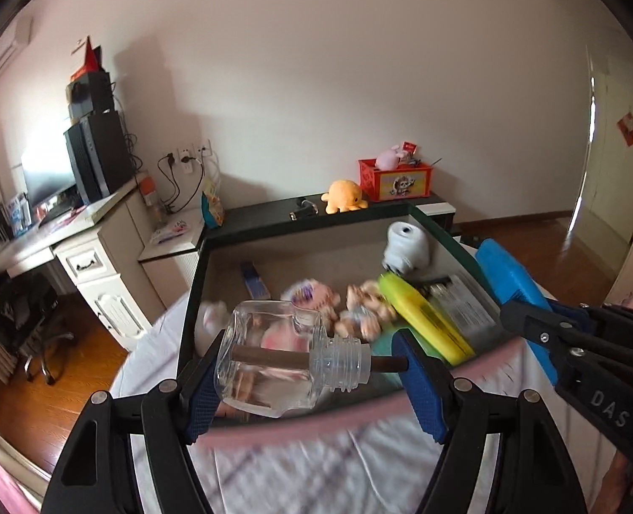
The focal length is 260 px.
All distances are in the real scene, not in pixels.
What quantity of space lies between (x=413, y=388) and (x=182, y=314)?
0.27 metres

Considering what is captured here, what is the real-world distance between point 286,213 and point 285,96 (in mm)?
572

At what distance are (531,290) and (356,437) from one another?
15.6 cm

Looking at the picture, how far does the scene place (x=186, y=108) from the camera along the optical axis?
967 mm

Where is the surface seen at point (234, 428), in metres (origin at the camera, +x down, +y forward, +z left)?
(0.106, 0.130, 0.050)

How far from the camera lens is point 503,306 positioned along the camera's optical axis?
121 millimetres

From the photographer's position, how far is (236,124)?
3.525 feet

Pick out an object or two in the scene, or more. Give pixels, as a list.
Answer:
- desk [32, 240]

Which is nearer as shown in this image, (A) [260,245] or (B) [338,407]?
(B) [338,407]

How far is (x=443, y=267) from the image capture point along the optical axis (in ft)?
0.93

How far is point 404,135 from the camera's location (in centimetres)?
125.0

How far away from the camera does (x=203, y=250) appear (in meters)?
0.29

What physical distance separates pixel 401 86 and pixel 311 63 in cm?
48.0

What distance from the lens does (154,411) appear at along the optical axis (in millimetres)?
55

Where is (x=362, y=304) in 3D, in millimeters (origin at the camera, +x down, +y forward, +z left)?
(41, 219, -40)

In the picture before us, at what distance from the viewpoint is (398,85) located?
1.09 metres

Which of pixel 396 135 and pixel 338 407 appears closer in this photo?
pixel 338 407

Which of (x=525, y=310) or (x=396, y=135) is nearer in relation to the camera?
(x=525, y=310)
